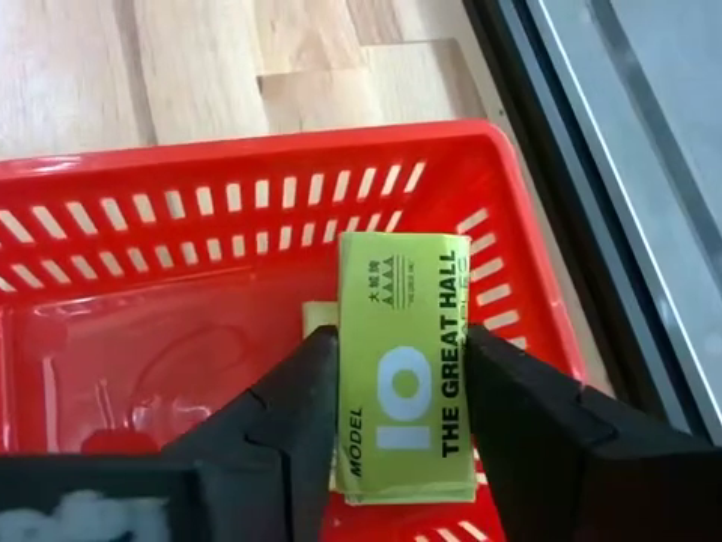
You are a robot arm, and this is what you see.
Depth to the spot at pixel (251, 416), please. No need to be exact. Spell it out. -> Three inches
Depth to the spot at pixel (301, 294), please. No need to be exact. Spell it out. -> Six inches
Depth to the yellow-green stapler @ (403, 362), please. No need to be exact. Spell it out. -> Four inches
